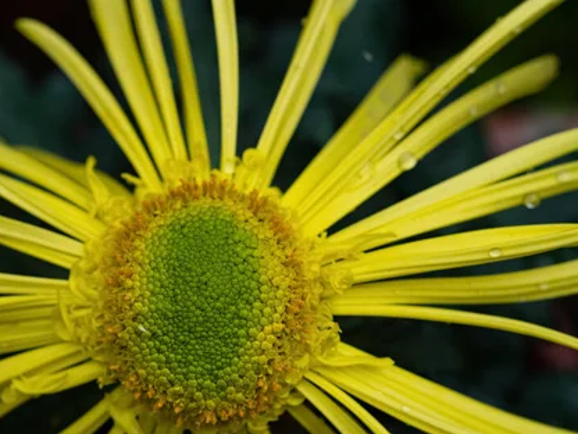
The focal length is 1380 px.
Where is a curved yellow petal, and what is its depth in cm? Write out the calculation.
Location: (428, 139)
Opposite edges: (303, 220), (553, 56)
Size in pixels = sqrt((553 - 303)**2 + (220 - 56)**2) = 299 px
True size ~ 2.9 cm
Distance from the camera = focal length * true size / size in pixels = 1380 * 2.9 / 299 = 13.4 cm
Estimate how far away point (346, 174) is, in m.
0.137
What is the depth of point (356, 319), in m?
0.138
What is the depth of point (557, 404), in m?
0.169
